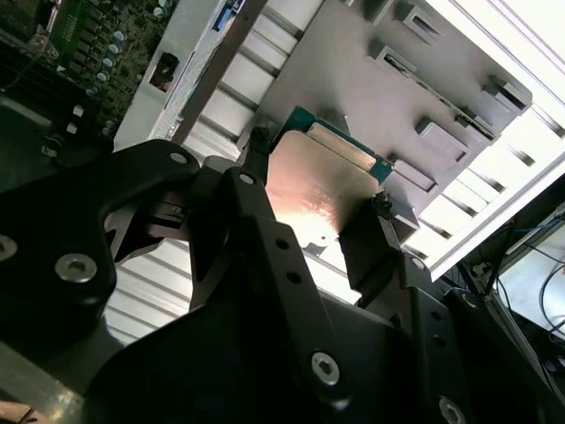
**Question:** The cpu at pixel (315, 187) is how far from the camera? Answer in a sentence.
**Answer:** The distance from the camera to the cpu at pixel (315, 187) is 6 inches.

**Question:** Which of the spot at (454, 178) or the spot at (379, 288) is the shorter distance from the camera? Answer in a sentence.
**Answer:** Out of the spot at (454, 178) and the spot at (379, 288), closest to the camera is the spot at (379, 288).

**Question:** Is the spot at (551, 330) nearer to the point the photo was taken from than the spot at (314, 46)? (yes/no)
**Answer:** no

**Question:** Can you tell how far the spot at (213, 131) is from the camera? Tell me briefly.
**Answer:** The spot at (213, 131) is at a depth of 15 inches.

